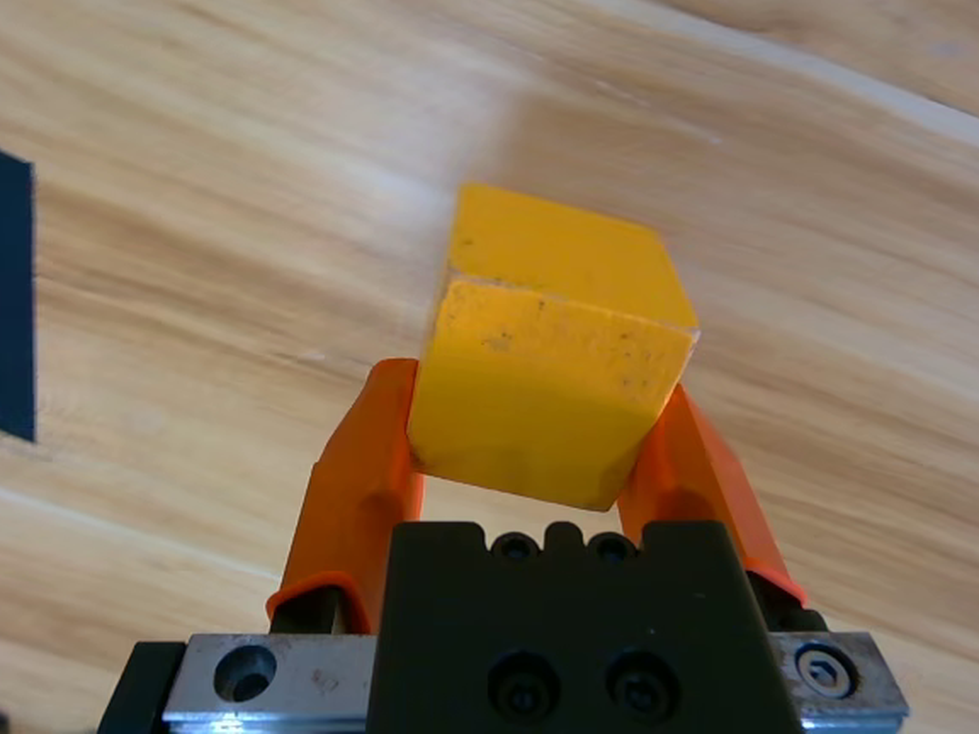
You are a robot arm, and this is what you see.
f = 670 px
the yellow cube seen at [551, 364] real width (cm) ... 4.1
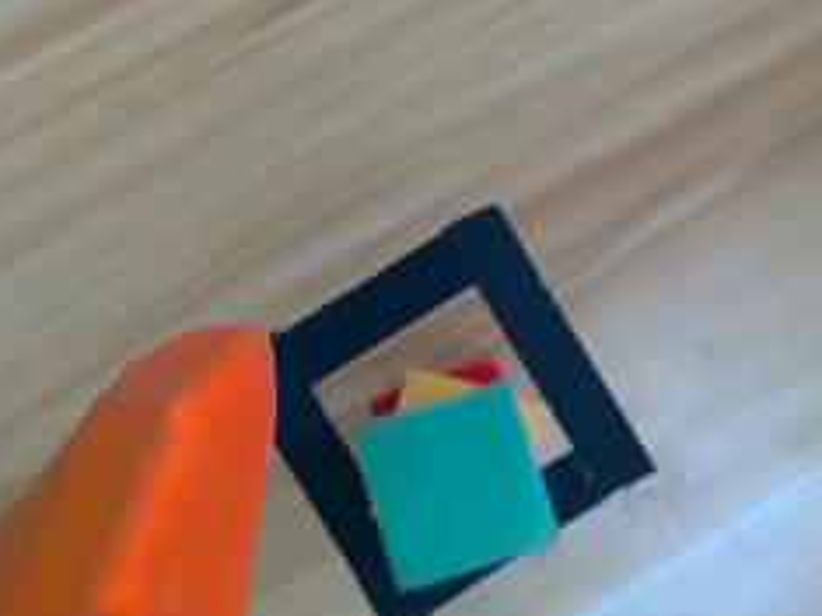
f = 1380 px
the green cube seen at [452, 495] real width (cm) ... 4.0
